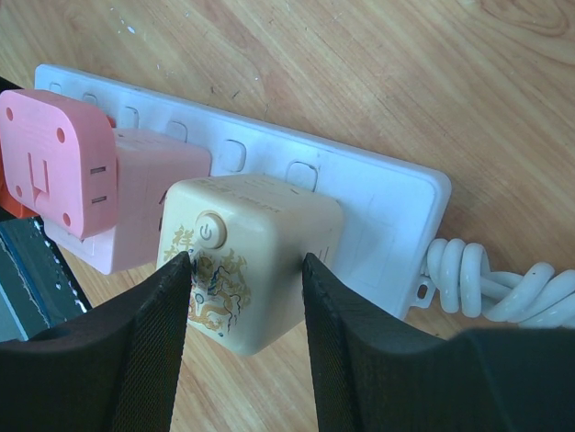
Is the closest approach of the TCP's axis to the pink adapter at (111, 169) within 0.024 m? Answer yes or no.
Answer:
no
What lateral offset do the fingertips have to make up to be aligned with the white power strip at (389, 192), in m?
Answer:
0.057 right
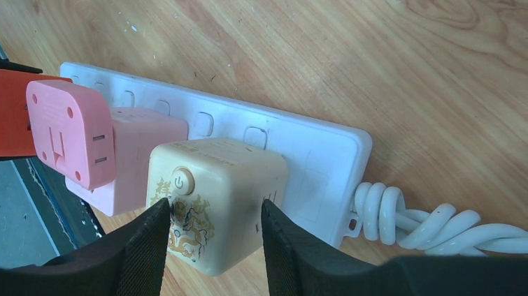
Is the closest approach of the TCP's axis to the pink adapter at (143, 128) within 0.02 m? Answer yes or no.
Answer:
no
What lateral offset do the fingertips have to make up to be aligned with the white power strip, in m?
Answer:
0.057 right
